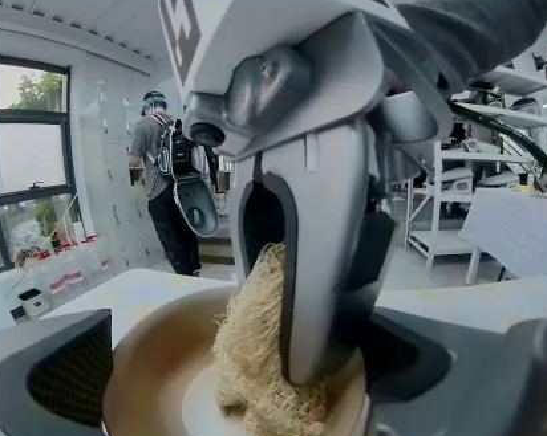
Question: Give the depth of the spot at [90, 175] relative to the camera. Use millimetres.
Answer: The spot at [90, 175] sits about 1500 millimetres away.

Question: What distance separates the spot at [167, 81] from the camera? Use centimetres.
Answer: It's 273.9 centimetres away.

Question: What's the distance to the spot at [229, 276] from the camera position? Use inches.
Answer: The depth is 73.8 inches.

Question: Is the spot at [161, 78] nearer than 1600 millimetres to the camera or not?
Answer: Nope.

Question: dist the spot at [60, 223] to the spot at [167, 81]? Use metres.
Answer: The distance is about 2.851 metres.

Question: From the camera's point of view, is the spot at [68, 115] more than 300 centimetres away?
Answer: Nope.

